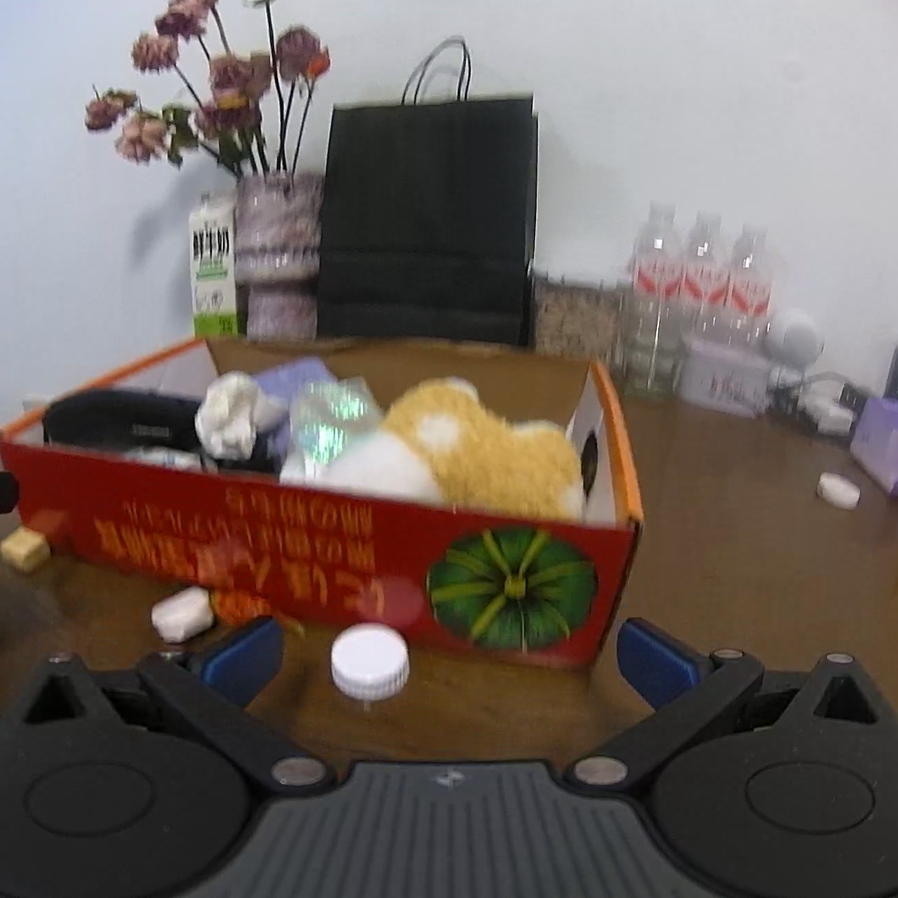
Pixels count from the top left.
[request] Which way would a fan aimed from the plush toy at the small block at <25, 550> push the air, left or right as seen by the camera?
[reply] Left.
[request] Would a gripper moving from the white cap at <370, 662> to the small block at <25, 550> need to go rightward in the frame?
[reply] No.
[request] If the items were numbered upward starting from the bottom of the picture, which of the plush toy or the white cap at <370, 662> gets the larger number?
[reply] The plush toy.
